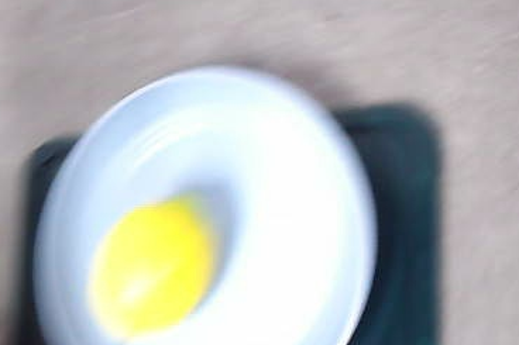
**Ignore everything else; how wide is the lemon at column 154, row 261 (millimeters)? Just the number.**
68

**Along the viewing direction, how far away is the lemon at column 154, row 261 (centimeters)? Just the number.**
30.5

